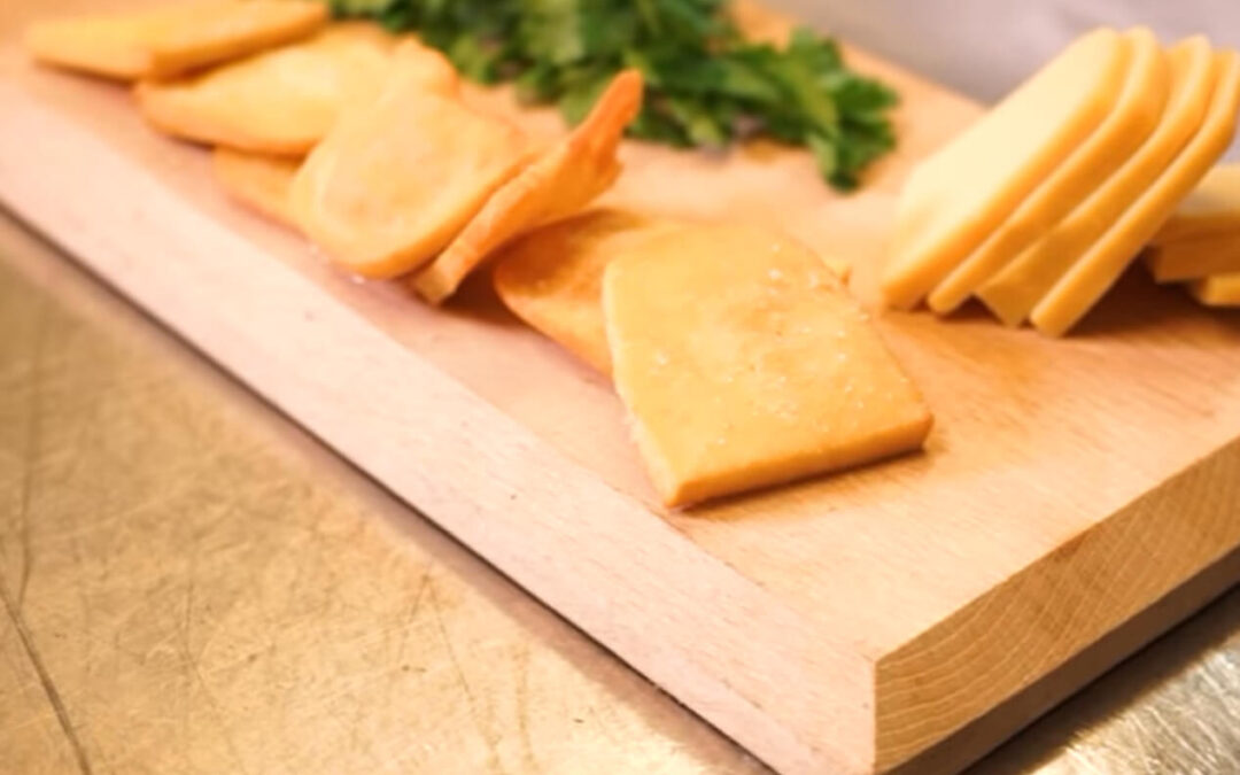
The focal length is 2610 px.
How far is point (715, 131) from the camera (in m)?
0.639
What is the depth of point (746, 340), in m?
0.528
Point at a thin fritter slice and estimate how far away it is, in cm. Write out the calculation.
Pixel: (749, 365)
Endpoints: (603, 285), (911, 449)
Span in pixels = √((911 - 603)² + (449 - 285)²) = 349 px
True span ≈ 7.0 cm
Depth = focal length · true span / span in pixels = 2610 · 7.0 / 349 = 52.3 cm
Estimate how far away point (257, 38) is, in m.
0.646
